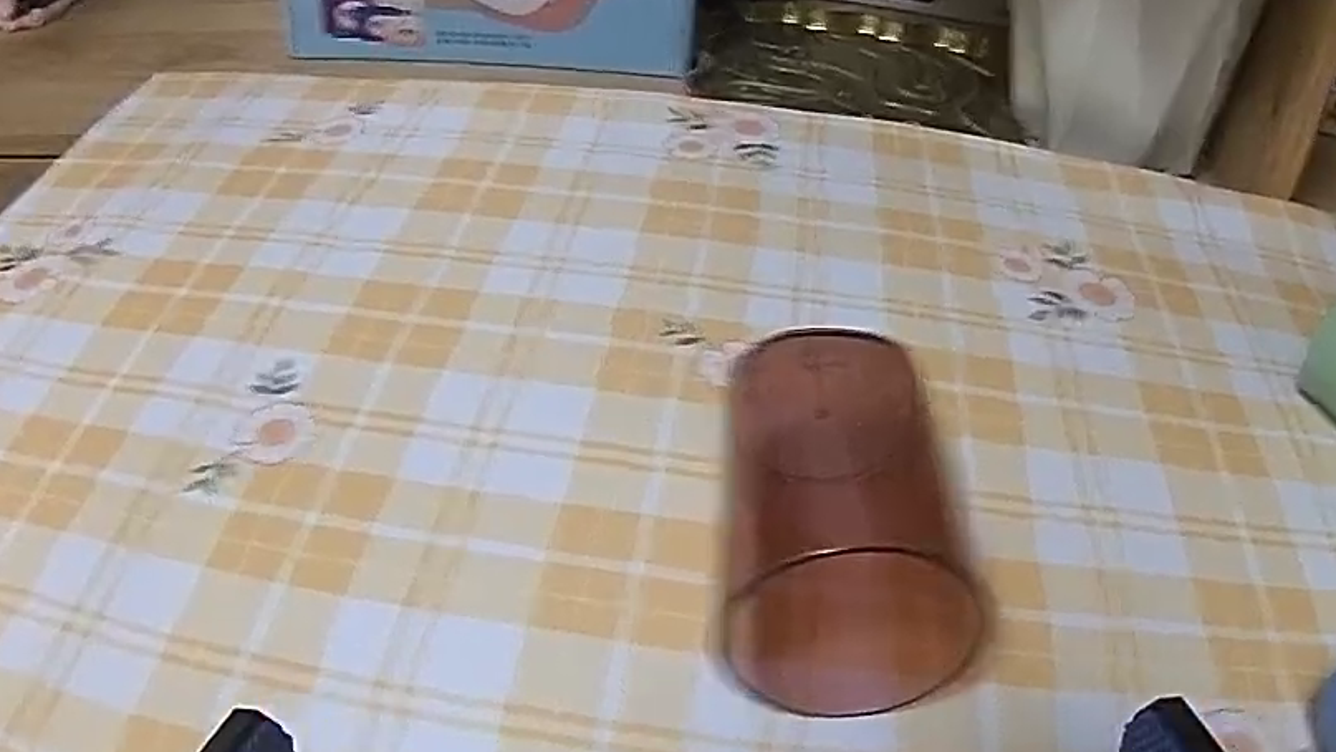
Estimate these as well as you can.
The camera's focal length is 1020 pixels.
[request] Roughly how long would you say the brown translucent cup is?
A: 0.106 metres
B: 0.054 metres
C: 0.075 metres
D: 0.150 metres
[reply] A
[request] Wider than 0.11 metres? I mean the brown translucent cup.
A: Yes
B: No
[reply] B
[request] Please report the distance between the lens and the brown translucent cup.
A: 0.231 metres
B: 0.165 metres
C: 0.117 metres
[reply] A
